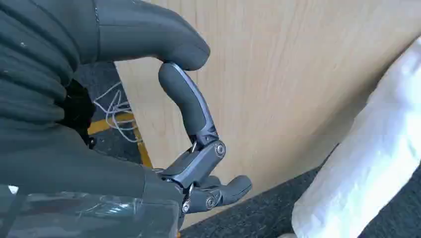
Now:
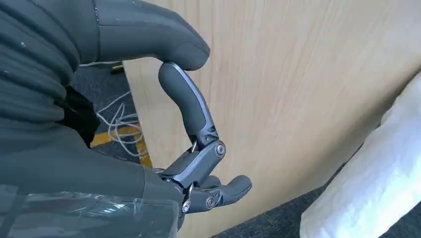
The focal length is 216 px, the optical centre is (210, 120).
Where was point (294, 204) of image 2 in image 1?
[290, 184]
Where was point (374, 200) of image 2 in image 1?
[360, 180]
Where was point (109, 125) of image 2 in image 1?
[107, 112]
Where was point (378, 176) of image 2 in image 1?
[365, 158]
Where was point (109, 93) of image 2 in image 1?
[105, 80]
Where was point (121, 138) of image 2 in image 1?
[119, 125]
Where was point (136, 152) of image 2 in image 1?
[134, 139]
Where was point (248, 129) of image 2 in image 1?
[238, 115]
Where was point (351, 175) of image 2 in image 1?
[340, 158]
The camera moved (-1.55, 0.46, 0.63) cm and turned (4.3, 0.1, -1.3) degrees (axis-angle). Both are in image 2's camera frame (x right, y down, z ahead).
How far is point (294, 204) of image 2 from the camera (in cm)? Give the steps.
In image 1: (290, 184)
Lens distortion: small
Corrected for the turn = (290, 184) rotated by (-4.3, -0.1, 1.3) degrees = (290, 204)
Shift in x = 290 − 294 = -4 px, too small to triangulate
Depth by eye ≈ 67.7 cm
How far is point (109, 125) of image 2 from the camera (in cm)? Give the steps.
In image 1: (107, 112)
Lens distortion: small
Corrected for the turn = (107, 112) rotated by (-4.3, -0.1, 1.3) degrees = (107, 126)
Shift in x = 107 − 109 = -2 px, too small to triangulate
Depth by eye ≈ 82.4 cm
